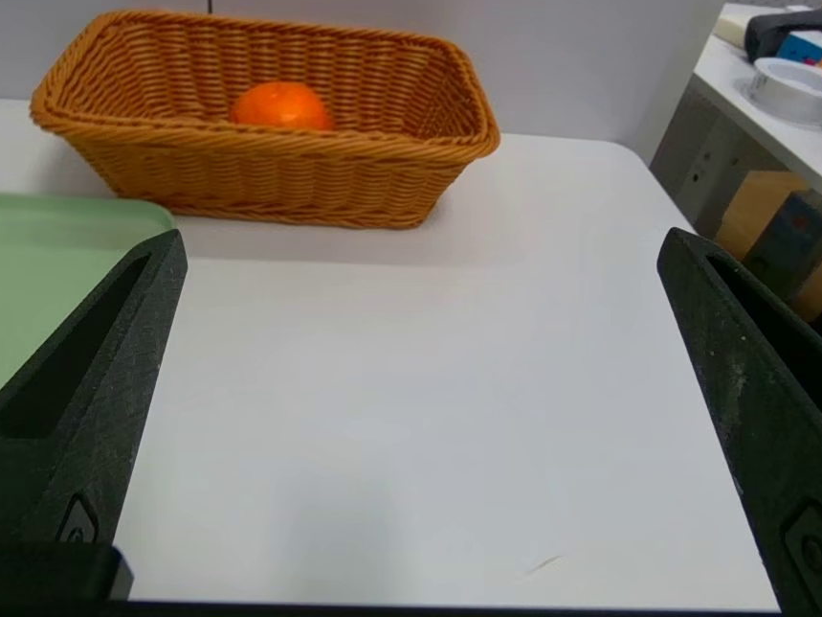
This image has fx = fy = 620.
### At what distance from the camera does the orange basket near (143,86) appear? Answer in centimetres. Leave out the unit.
51.2

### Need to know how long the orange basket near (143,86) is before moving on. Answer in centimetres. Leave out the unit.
28.9

